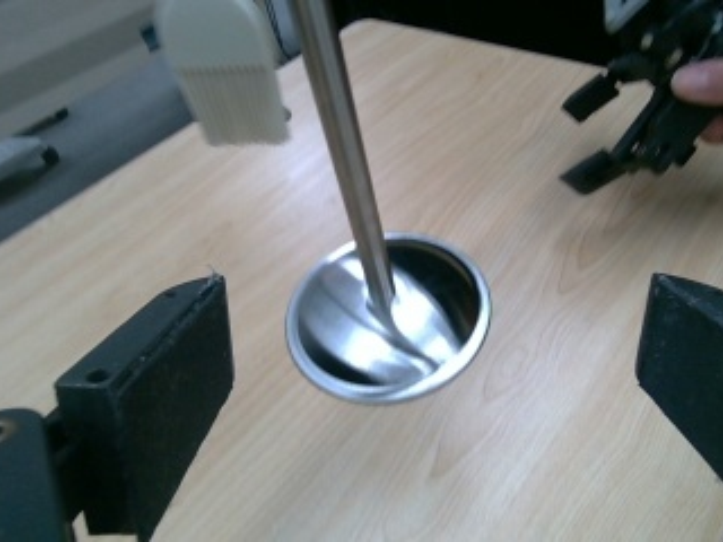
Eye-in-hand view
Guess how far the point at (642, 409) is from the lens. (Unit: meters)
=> 0.27 m
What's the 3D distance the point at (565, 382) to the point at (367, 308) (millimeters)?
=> 139 mm
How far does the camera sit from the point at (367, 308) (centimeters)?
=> 35 cm
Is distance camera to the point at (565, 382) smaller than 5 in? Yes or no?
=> no
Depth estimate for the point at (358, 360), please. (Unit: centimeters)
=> 33 cm
